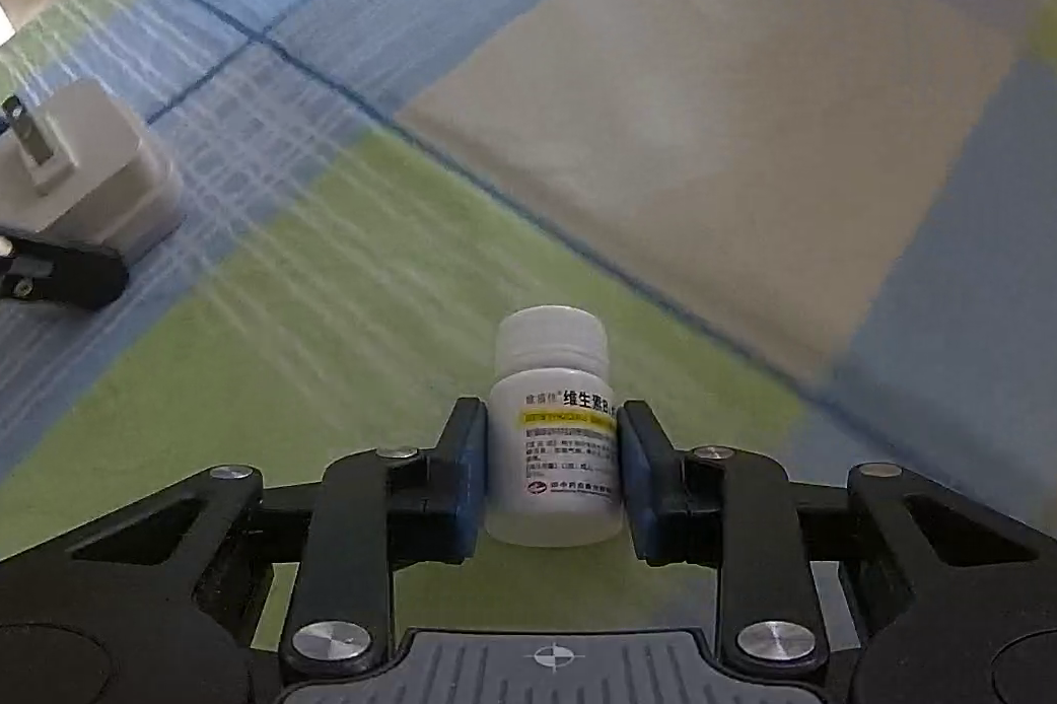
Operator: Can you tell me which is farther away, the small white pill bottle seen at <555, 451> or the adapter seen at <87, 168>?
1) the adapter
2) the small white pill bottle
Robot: 1)
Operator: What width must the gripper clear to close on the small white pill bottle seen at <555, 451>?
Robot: 2.1 centimetres
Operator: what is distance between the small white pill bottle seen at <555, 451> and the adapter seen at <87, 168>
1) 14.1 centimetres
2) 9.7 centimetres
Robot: 1)
